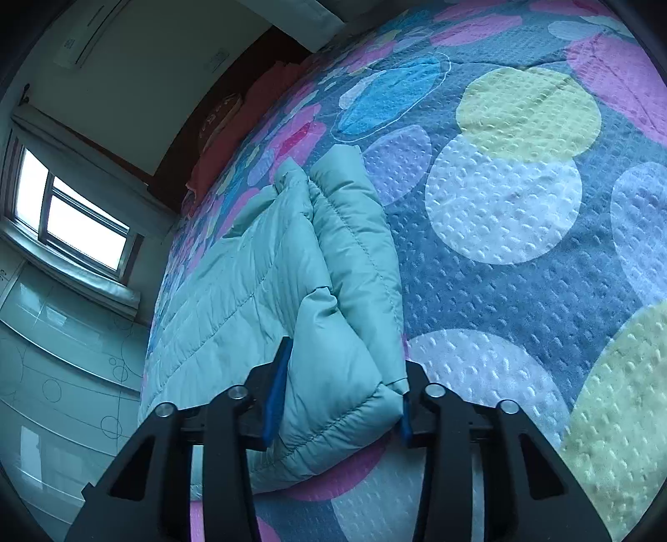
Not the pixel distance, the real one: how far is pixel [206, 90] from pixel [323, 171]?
1687 mm.
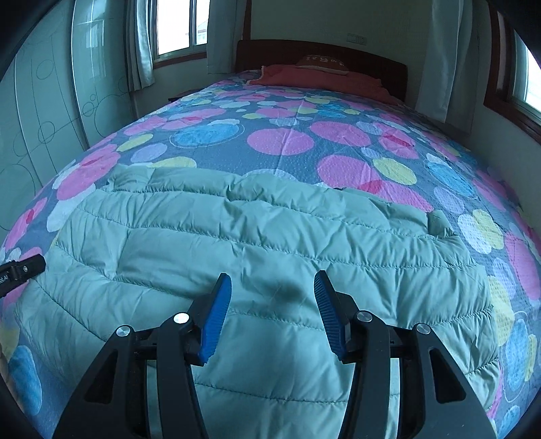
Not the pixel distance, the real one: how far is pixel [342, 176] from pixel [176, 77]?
2125 mm.
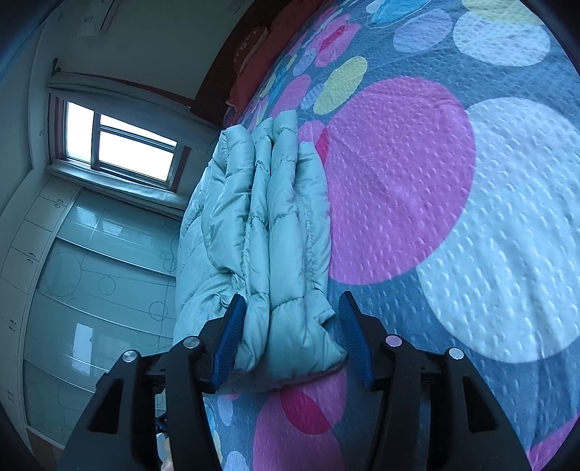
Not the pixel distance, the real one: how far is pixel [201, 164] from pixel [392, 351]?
2228 mm.
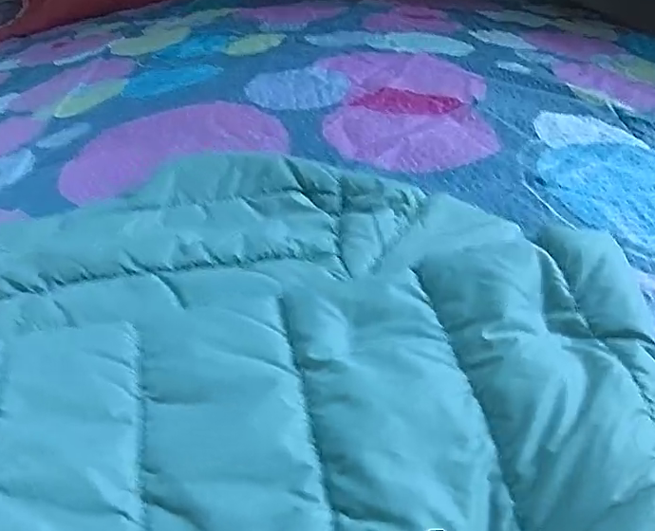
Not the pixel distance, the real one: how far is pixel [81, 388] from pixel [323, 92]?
326 mm.
